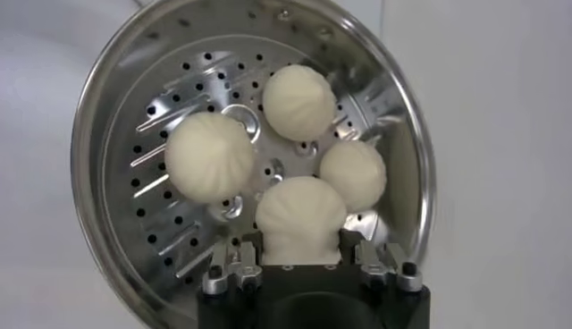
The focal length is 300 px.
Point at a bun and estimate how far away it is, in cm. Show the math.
Location: (301, 216)
Edge pixels: (256, 220), (344, 220)
Size in the image = 344 - 256 = 88 px
True size ≈ 6.8 cm
Depth = focal length · true size / size in the image = 300 · 6.8 / 88 = 23.2 cm
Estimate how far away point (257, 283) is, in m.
0.146
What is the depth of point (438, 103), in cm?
44.8
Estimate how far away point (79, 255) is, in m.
0.337
